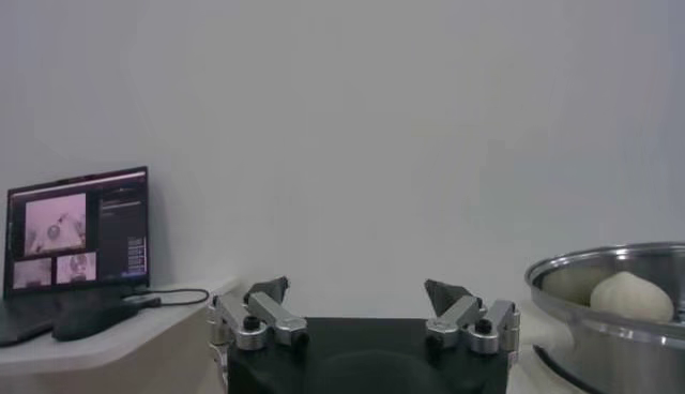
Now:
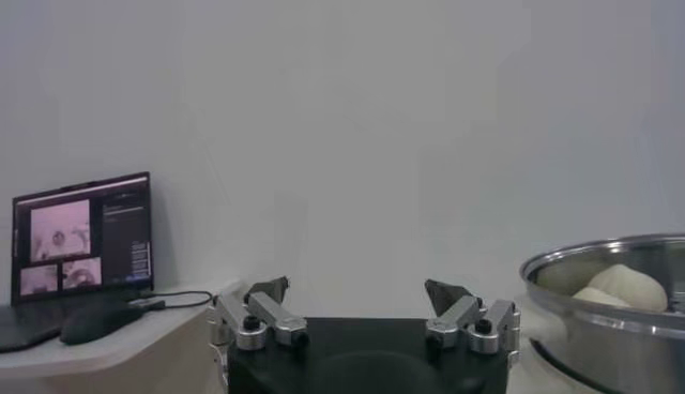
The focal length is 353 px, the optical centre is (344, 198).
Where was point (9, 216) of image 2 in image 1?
[4, 208]
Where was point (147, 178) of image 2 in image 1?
[145, 172]
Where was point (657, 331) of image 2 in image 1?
[667, 341]
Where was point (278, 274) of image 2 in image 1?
[278, 274]
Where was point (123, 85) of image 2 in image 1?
[123, 77]
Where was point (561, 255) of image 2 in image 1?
[566, 261]
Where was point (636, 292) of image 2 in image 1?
[642, 301]
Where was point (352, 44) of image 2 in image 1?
[357, 42]
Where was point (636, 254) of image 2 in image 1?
[642, 261]
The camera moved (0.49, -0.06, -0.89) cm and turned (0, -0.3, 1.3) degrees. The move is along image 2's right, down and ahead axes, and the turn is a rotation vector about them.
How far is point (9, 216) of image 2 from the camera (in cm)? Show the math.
In image 1: (4, 208)
Lens distortion: small
With the camera's turn undone = (4, 208) rotated by (0, 0.3, -1.3) degrees = (8, 216)
Shift in x = 8 - 9 = -1 px, too small to triangulate
Depth by eye ≈ 88.5 cm
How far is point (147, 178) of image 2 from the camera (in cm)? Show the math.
In image 1: (145, 172)
Lens distortion: small
With the camera's turn undone = (145, 172) rotated by (0, 0.3, -1.3) degrees = (147, 177)
Shift in y = 177 - 178 = -1 px, too small to triangulate
Depth by eye ≈ 76.7 cm
